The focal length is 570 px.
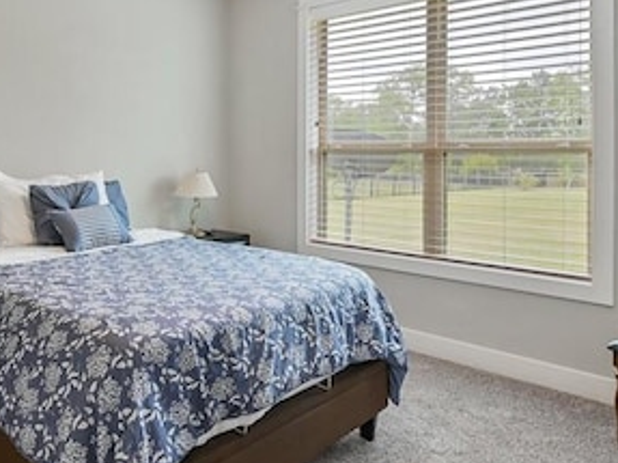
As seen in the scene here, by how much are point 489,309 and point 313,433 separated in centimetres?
172

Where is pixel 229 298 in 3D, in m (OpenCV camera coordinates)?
(-0.31, 0.24, 2.14)

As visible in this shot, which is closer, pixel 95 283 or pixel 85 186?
pixel 95 283

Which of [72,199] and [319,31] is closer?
[72,199]

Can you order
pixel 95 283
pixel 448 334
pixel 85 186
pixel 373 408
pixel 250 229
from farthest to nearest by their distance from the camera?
pixel 250 229
pixel 448 334
pixel 85 186
pixel 373 408
pixel 95 283

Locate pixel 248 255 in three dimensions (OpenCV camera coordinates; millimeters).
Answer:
(-328, 110, 2925)

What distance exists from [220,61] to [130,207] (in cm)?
151

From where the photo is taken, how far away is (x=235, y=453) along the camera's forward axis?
6.42 ft

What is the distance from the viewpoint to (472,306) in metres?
3.73

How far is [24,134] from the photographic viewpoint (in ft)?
10.9

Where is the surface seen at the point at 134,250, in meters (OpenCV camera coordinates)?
(-0.95, 0.10, 2.97)

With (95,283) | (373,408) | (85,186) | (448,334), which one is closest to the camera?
(95,283)

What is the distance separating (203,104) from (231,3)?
36.5 inches

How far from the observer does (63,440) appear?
1591 mm

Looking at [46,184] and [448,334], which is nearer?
[46,184]

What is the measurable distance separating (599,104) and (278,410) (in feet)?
7.51

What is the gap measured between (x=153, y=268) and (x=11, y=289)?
652 millimetres

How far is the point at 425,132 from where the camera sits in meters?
3.82

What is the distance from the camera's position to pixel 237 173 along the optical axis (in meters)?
4.76

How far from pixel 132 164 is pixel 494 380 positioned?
2686mm

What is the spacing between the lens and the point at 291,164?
4.43 meters

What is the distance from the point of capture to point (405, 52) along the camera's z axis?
383 cm

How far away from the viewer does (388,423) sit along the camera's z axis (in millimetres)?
2948
